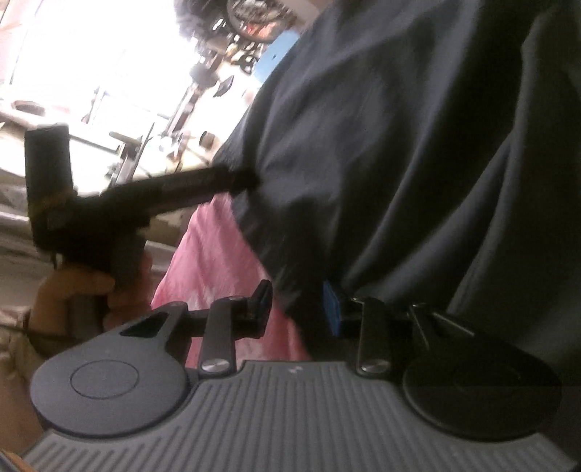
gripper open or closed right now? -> open
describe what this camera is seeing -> A gripper's black fingers are in front of a large piece of dark fabric, with a pink surface beneath it, another black device at left and a blurry, cluttered room behind.
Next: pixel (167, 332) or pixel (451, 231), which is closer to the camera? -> pixel (167, 332)
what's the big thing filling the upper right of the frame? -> dark, draped fabric
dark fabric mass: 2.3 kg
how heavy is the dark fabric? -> The dark fabric is 2.3 kg.
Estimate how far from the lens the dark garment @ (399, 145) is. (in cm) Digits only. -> 13.9
